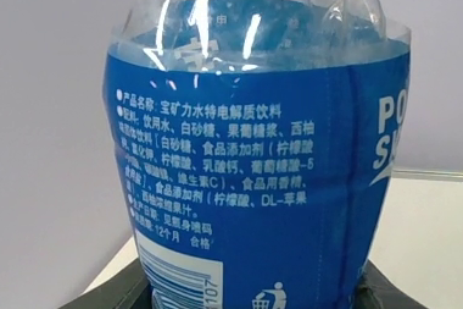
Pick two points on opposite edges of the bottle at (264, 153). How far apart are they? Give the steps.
Actual span ≈ 4.9 cm
Opposite edges: (116, 153), (394, 153)
Apparent span = 394 − 116 = 278 px
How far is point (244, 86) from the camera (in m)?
0.08
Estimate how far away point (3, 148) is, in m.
0.76
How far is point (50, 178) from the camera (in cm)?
83.3
